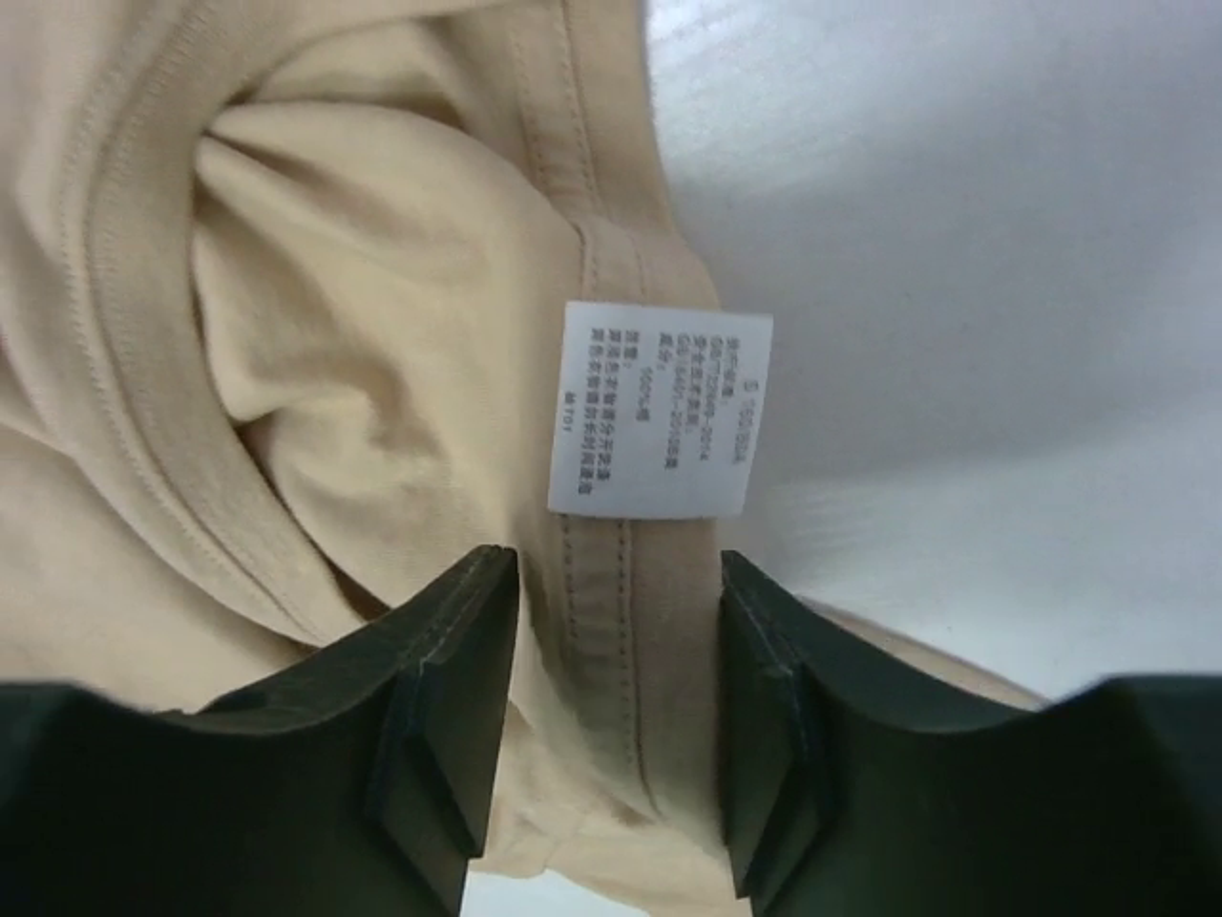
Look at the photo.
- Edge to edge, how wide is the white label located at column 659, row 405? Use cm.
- 3.2 centimetres
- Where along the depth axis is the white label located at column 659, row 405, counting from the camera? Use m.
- 0.114 metres
